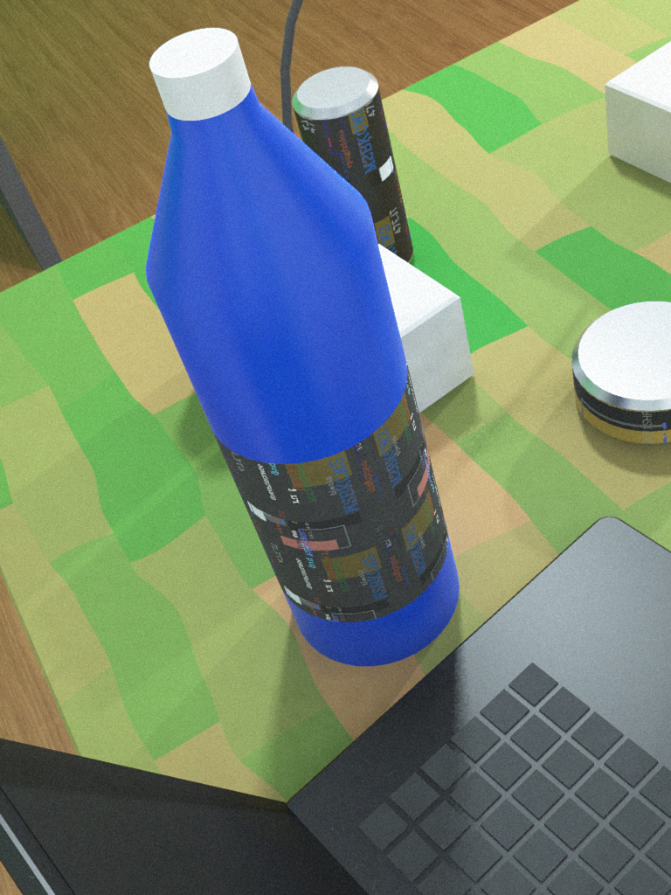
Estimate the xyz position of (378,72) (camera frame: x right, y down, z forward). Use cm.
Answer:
(9.7, -84.0, 256.5)

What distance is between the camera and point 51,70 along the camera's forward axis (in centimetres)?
292.7

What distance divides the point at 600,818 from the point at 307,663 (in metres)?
0.166

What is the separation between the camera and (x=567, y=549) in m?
0.576

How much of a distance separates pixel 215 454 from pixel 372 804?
10.12 inches

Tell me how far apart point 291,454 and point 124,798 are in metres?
0.143

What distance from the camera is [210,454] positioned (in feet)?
2.278

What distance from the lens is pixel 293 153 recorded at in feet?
1.305

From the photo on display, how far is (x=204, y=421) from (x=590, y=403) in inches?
9.40

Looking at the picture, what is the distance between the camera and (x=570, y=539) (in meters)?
0.595

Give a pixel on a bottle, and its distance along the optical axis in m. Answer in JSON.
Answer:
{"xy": [297, 362], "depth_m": 0.419}

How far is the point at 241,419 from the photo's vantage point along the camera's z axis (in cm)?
44.6

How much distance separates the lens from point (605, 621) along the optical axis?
0.544 meters

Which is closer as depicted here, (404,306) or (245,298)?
(245,298)

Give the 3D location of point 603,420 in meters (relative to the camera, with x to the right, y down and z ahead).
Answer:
(0.146, -0.014, 0.624)

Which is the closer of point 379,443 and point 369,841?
point 379,443

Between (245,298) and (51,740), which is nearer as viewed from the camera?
(245,298)

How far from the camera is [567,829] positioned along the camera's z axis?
48.1 centimetres
